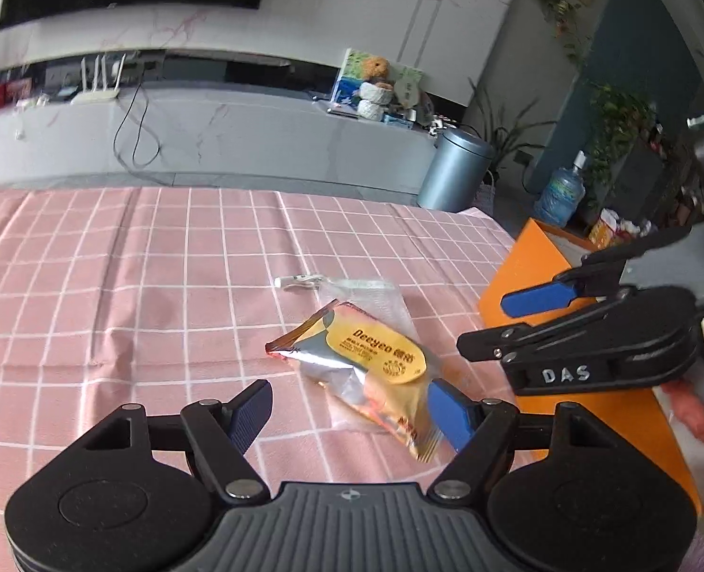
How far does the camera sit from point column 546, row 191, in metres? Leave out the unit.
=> 2.170
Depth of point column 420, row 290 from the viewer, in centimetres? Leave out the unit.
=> 36.3
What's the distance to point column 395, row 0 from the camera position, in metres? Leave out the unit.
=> 1.195
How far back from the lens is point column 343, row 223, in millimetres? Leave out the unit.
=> 422
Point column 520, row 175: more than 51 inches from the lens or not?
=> yes
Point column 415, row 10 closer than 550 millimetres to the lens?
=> no
